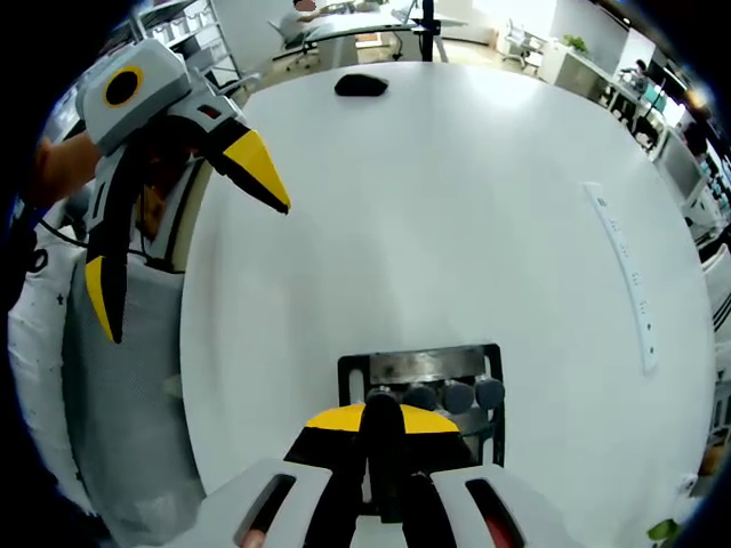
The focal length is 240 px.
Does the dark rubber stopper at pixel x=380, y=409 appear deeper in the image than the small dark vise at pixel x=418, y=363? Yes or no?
No
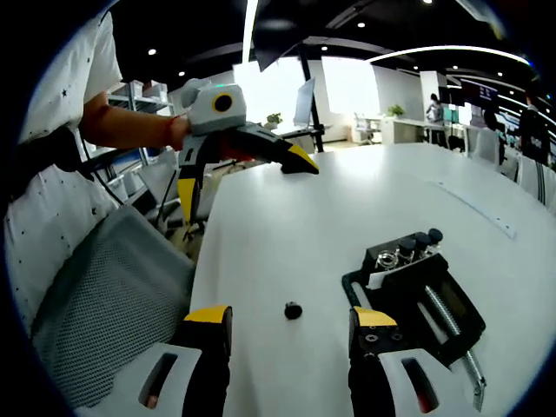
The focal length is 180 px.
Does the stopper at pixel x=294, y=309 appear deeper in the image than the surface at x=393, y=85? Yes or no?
No
